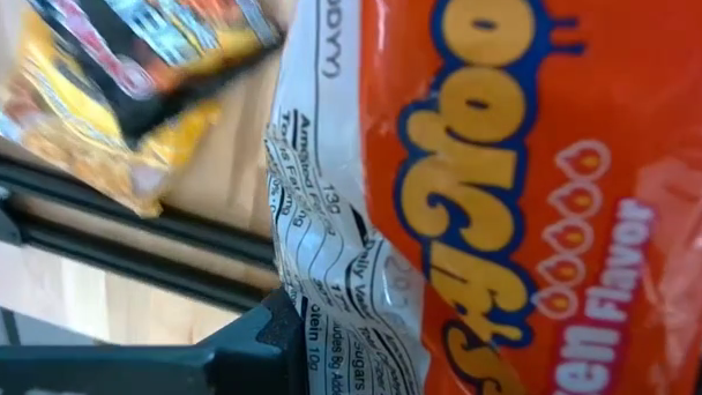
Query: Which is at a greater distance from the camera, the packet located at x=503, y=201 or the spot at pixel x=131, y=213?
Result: Seen from the camera, of the packet located at x=503, y=201 and the spot at pixel x=131, y=213 the further one is the spot at pixel x=131, y=213.
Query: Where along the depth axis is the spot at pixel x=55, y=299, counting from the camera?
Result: The spot at pixel x=55, y=299 lies at roughly 352 millimetres from the camera.
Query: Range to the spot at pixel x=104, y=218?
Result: From the lens, the spot at pixel x=104, y=218 is about 303 millimetres away.
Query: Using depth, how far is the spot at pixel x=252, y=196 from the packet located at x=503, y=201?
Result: Measured in 3D, the distance from the spot at pixel x=252, y=196 to the packet located at x=503, y=201 is 263 millimetres.
